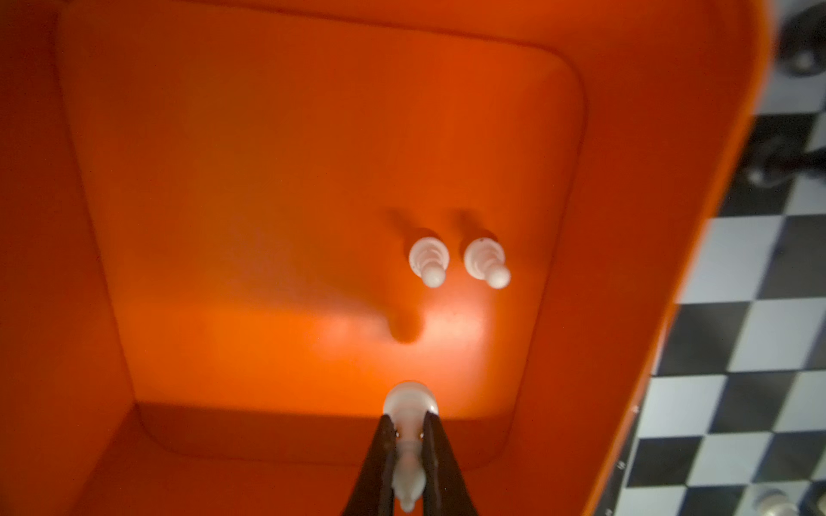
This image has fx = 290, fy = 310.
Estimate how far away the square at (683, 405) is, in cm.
13.1
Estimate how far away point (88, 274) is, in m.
0.111
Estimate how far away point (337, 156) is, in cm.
10.6
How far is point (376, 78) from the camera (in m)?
0.099
